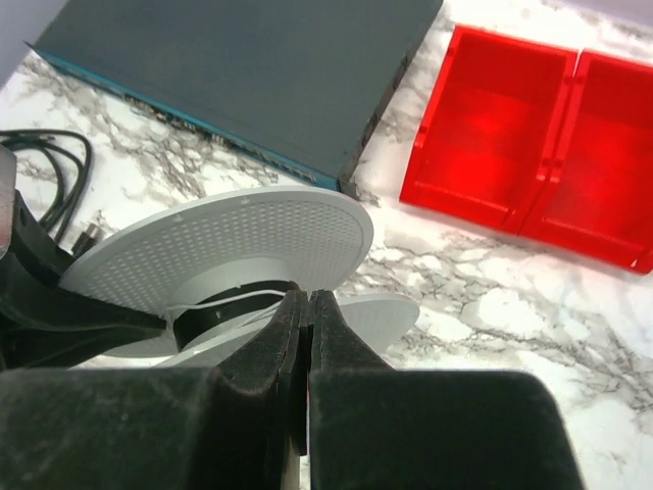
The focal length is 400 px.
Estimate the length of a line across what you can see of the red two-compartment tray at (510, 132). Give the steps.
Actual span: about 19.0 cm
Edges: (524, 236), (580, 50)
Span in pixels = sqrt((580 - 524)^2 + (236 - 50)^2) = 194 px
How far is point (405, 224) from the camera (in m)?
0.438
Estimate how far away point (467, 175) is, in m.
0.439
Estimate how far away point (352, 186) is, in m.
0.447
